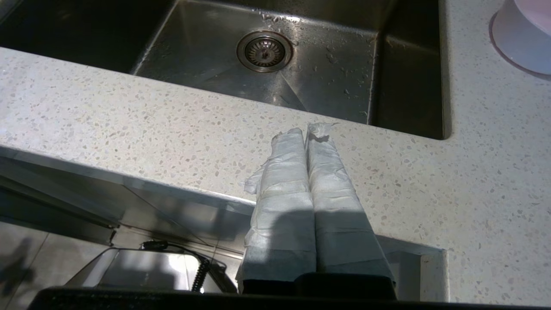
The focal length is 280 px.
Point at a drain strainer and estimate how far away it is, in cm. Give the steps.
Pixel: (264, 52)
Endpoints: (237, 51), (291, 51)
Size in pixels = 291 - 237 = 54 px
Real size ≈ 11.7 cm
Depth = focal length × real size / size in pixels = 280 × 11.7 / 54 = 60.7 cm
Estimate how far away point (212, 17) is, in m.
0.647
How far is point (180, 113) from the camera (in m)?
0.249
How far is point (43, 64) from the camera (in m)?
0.269
